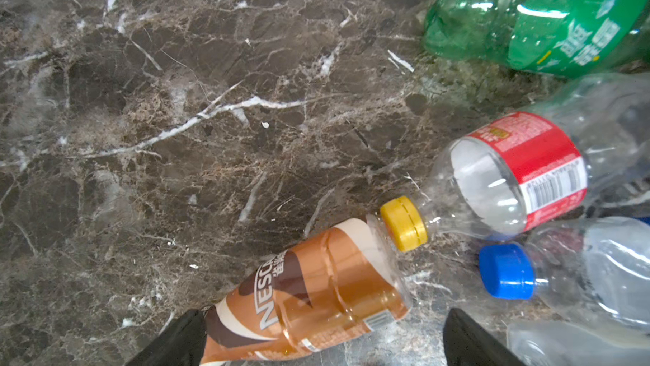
the yellow cap at (404, 224) distance from fingertips:
0.07 meters
the brown coffee bottle at (305, 292) distance from fingertips:
0.04 meters
the green bottle at (547, 20) distance from fingertips:
0.19 meters
